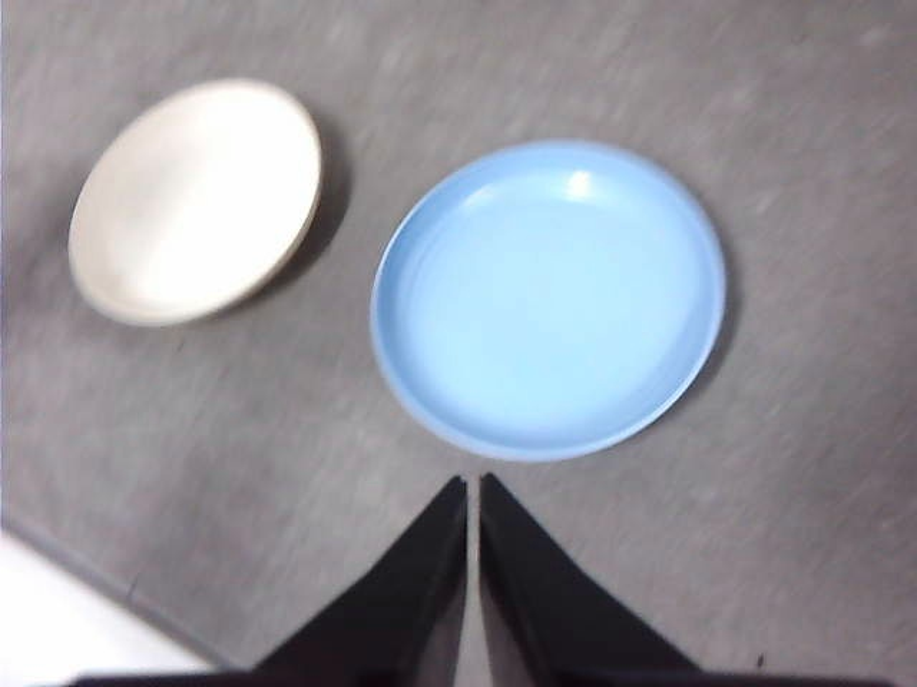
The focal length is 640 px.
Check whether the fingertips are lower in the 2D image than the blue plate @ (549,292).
Yes
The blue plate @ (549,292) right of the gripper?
Yes
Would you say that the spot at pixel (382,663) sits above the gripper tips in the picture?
No
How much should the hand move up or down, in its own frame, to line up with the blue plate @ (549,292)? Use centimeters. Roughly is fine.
Down by 4 cm
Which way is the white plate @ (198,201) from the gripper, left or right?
Left
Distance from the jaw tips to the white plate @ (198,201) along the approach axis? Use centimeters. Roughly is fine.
Approx. 39 cm
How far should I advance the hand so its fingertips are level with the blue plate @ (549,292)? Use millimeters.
Approx. 269 mm
